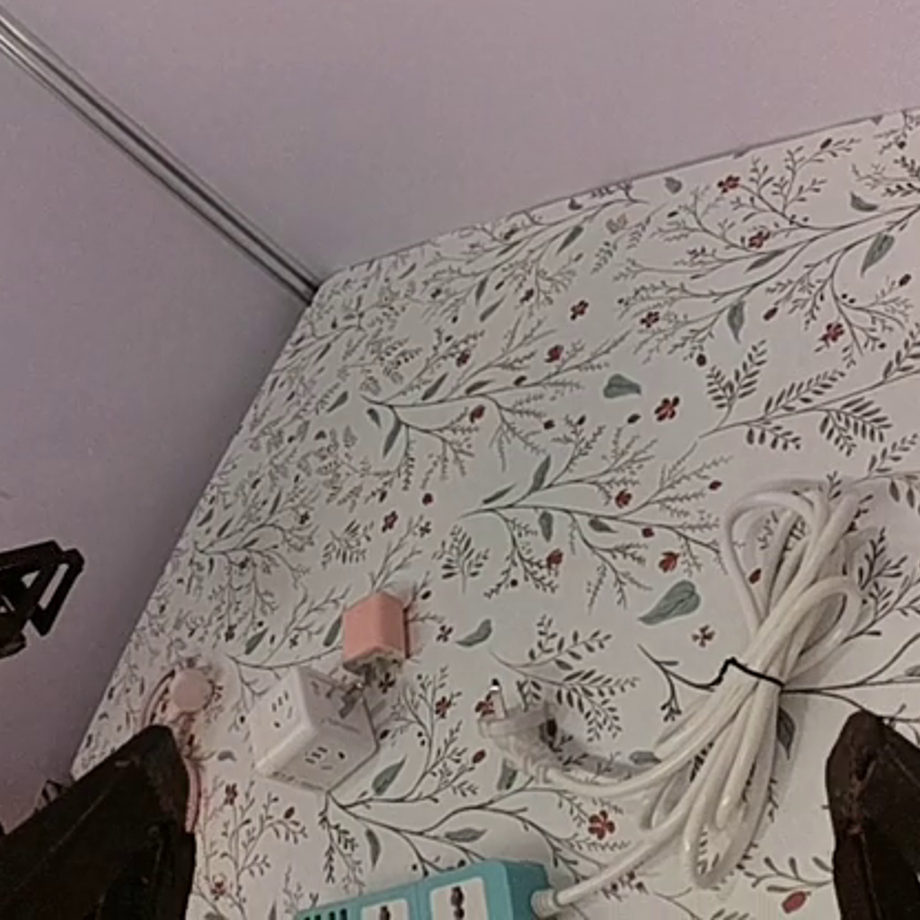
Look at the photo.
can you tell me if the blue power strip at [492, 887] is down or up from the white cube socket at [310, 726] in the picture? down
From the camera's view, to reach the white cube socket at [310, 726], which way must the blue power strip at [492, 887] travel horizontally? left
